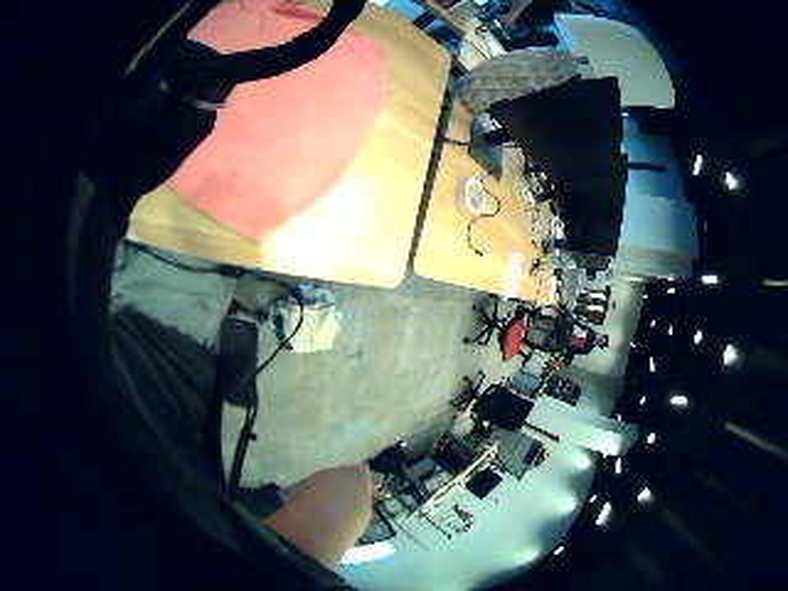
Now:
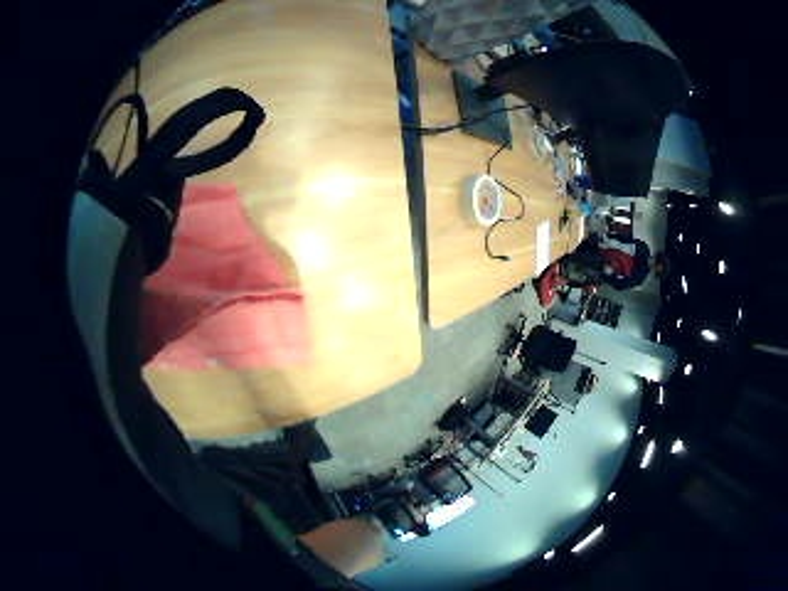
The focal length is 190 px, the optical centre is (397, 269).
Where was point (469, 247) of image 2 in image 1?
[454, 224]
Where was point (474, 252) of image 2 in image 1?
[457, 231]
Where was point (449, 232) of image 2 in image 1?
[444, 203]
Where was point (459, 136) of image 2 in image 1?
[466, 154]
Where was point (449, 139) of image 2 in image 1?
[460, 152]
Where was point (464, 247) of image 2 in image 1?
[451, 221]
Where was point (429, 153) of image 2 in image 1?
[445, 154]
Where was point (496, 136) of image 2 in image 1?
[490, 166]
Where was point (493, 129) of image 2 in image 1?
[490, 161]
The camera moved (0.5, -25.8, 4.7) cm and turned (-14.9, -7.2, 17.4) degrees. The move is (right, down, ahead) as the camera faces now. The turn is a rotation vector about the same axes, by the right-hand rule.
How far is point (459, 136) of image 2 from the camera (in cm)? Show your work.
Match in image 1: (466, 154)
Lens distortion: too large to triangulate
Depth by eye ~ 34.1 cm
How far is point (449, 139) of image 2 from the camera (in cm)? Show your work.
Match in image 1: (460, 152)
Lens distortion: too large to triangulate
Depth by eye ~ 32.9 cm
